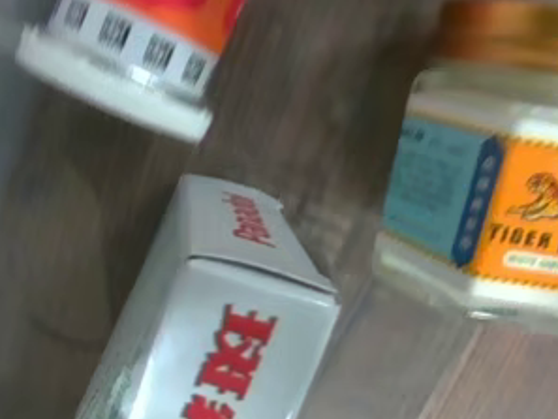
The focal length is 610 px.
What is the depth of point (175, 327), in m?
0.087
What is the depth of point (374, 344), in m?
0.147
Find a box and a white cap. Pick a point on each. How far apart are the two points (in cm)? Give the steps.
Box: pixel (207, 367), depth ≈ 8.9 cm
White cap: pixel (153, 109), depth ≈ 9.6 cm
Gap across the image ≈ 4.0 cm
Depth gap = 9.6 - 8.9 = 0.7 cm
Straight-line distance = sqrt(gap across the image^2 + depth gap^2) = sqrt(4.0^2 + 0.7^2) = 4.1 cm
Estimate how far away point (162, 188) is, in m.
0.134
